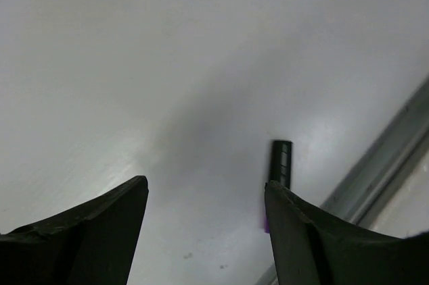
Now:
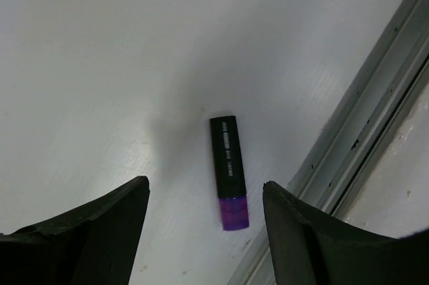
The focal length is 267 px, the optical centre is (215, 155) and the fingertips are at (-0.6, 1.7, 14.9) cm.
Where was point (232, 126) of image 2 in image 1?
[289, 149]
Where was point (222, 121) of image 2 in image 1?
[283, 143]
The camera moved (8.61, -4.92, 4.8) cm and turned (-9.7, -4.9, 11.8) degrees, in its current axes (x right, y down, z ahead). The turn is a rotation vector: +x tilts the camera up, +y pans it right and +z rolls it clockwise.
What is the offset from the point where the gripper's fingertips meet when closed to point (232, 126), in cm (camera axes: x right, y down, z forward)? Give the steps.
Same point in image 1: (289, 149)
Lens distortion: small
Without the rotation = (289, 149) rotated by (9.7, 4.9, -11.8) degrees = (308, 84)
Parallax in x = 308 - 232 = 76 px
Pixels from centre = 308 - 215 = 93 px
Depth = (focal length * move right - pixels from centre * move ahead) / parallax = (267 * 8.61 - 93 * 4.8) / 76 = (2298.87 - 446.4) / 76 = 1852.47 / 76 = 24.4 cm
Right of the camera = (x - centre x) * depth / focal length = (232 - 215) * 24.4 / 267 = 1.6 cm
Down from the camera = (y - centre y) * depth / focal length = (126 - 155) * 24.4 / 267 = -2.7 cm
From the fingertips = (right, down, depth) - fingertips = (1.6, -2.7, 24.4) - (-0.6, 1.7, 14.9) = (2.2, -4.4, 9.5) cm
Would the fingertips close on that exact spot? no
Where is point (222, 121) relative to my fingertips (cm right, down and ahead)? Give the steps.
Same point in image 1: (283, 143)
Lens distortion: small
Without the rotation = (283, 143) rotated by (9.7, 4.9, -11.8) degrees = (301, 79)
Parallax in x = 301 - 222 = 79 px
Pixels from centre = 301 - 215 = 86 px
Depth = (focal length * move right - pixels from centre * move ahead) / parallax = (267 * 8.61 - 86 * 4.8) / 79 = (2298.87 - 412.8) / 79 = 1886.07 / 79 = 23.9 cm
Right of the camera = (x - centre x) * depth / focal length = (222 - 215) * 23.9 / 267 = 0.6 cm
Down from the camera = (y - centre y) * depth / focal length = (121 - 155) * 23.9 / 267 = -3.0 cm
From the fingertips = (right, down, depth) - fingertips = (0.6, -3.0, 23.9) - (-0.6, 1.7, 14.9) = (1.2, -4.7, 9.0) cm
Would the fingertips close on that exact spot? no
